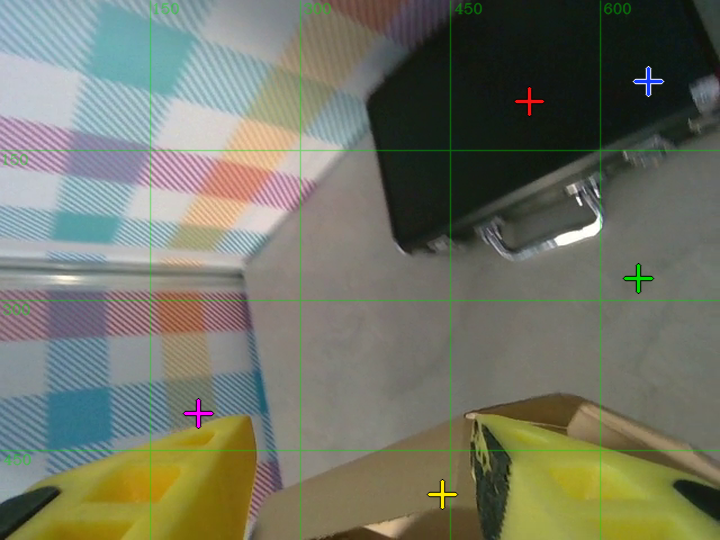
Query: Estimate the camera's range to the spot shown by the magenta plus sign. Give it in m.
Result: 0.798
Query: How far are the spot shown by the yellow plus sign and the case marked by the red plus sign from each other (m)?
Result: 0.317
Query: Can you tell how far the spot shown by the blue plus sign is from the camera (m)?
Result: 0.294
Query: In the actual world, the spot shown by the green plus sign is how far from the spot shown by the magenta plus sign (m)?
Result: 0.724
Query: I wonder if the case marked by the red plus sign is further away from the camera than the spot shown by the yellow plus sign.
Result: yes
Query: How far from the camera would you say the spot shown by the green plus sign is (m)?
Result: 0.353
